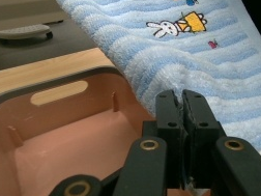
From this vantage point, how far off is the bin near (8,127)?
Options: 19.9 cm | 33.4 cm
33.4 cm
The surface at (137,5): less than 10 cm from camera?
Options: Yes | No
No
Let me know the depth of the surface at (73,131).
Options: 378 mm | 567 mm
378 mm
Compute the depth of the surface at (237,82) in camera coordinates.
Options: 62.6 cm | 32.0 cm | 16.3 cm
16.3 cm
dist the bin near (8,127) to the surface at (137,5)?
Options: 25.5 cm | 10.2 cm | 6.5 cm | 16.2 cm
25.5 cm
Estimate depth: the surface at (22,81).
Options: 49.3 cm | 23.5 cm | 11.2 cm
49.3 cm
